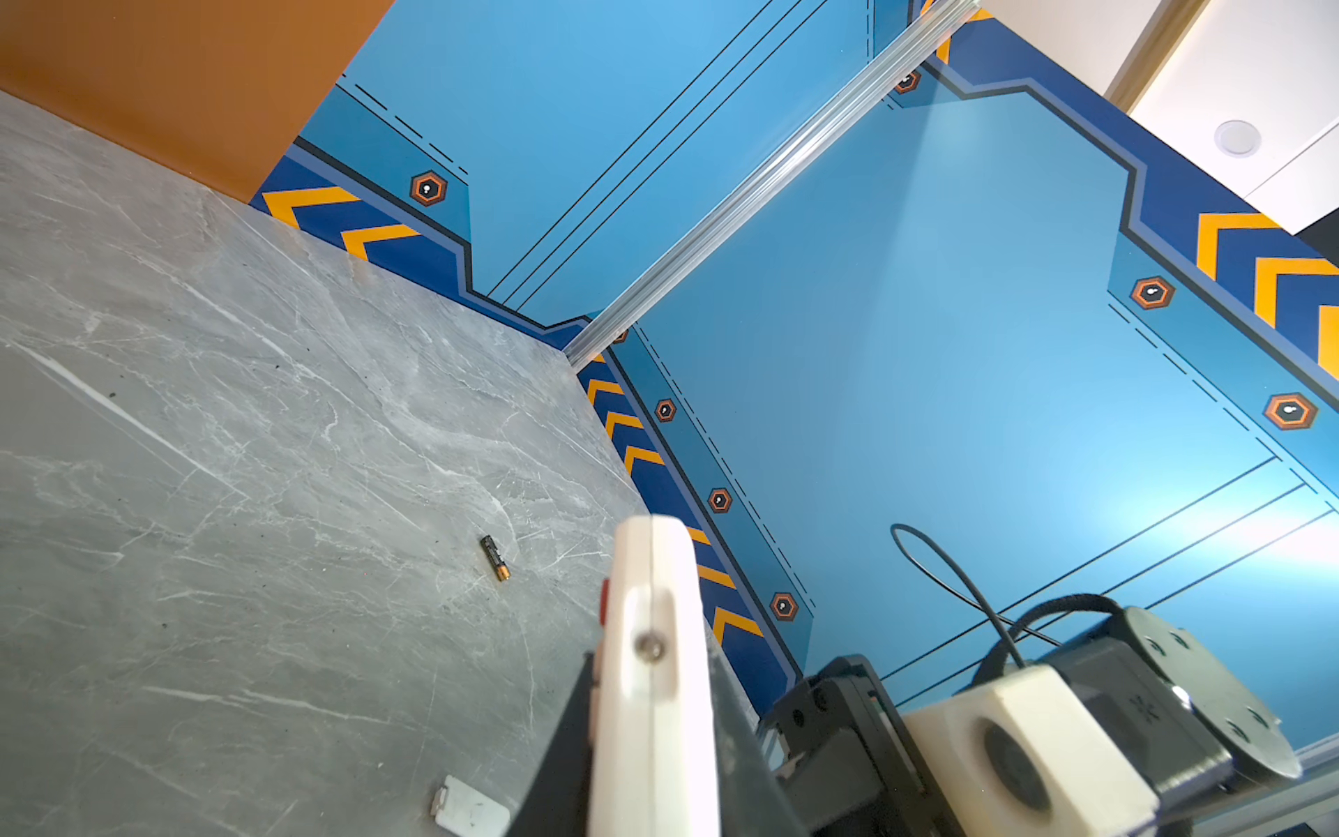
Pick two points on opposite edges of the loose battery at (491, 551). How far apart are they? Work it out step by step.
Real size ≈ 4.7 cm
Edge pixels: (483, 535), (506, 580)
Apparent size = √((506 − 483)² + (580 − 535)²) = 51 px
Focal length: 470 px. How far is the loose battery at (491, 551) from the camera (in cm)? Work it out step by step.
Distance = focal length × real size / apparent size = 470 × 4.7 / 51 = 43.3 cm
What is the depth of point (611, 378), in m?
1.000
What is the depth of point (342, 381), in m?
0.437
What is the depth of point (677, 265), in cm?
94.0
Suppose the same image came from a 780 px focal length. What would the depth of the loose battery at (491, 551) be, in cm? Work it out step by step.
Distance = focal length × real size / apparent size = 780 × 4.7 / 51 = 71.9 cm
